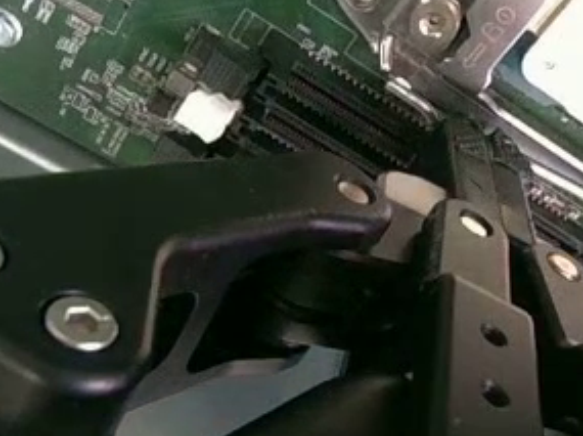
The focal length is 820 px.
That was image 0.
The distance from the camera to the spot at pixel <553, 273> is 11.6 cm.
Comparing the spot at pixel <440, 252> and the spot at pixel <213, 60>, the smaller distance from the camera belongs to the spot at pixel <440, 252>.
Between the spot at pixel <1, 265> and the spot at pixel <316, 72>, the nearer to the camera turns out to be the spot at pixel <1, 265>.
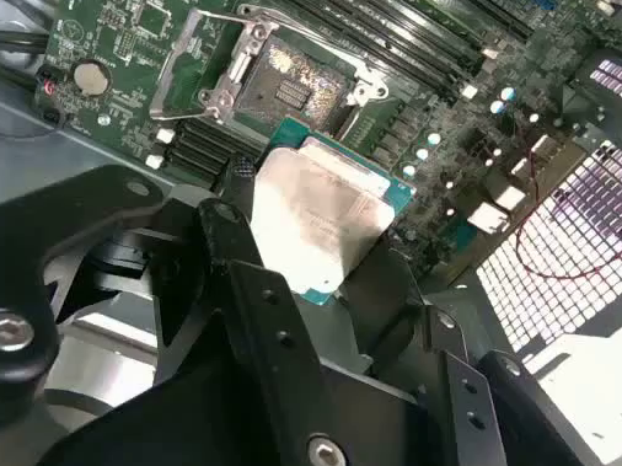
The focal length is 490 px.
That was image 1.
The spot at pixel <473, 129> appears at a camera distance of 32.2 cm.
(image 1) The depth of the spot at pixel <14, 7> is 28.4 cm.
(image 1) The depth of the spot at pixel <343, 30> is 28.3 cm.
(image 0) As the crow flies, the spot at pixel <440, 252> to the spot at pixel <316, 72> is 6.2 cm.
